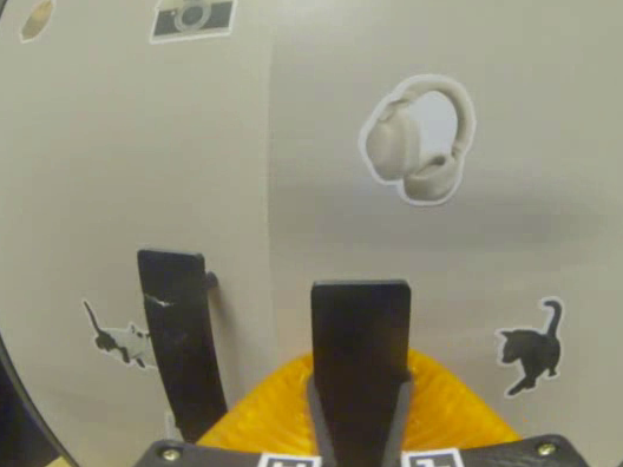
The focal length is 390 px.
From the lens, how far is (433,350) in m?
0.158

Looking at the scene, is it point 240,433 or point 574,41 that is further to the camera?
point 574,41

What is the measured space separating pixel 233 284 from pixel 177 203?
0.049 metres

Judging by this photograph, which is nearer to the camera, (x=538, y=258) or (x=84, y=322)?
(x=538, y=258)

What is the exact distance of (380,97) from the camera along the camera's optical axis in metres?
0.143

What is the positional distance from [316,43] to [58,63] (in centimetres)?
16.1

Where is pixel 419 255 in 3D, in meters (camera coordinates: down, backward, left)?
(0.011, -0.152, -0.044)

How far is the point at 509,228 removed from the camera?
5.64 inches

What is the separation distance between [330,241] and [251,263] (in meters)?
0.037

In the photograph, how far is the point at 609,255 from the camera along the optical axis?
0.137 meters

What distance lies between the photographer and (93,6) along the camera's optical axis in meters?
0.159

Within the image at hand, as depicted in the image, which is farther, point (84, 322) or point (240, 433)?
point (84, 322)

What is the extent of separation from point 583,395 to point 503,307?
0.092 metres

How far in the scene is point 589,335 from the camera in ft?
0.475

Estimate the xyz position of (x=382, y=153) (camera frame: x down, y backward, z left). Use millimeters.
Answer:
(-36, -147, -29)

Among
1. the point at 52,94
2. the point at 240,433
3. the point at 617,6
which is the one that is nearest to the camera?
the point at 240,433

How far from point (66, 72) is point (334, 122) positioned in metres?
0.164

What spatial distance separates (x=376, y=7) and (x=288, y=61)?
1.93 inches

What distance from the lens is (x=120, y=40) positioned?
159 mm

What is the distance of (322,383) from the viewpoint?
0.117m

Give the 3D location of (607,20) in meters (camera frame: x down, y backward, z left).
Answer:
(-0.118, -0.115, -0.145)

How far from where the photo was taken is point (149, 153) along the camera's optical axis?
16.5 cm

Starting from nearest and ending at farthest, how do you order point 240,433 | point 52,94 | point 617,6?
point 240,433
point 617,6
point 52,94
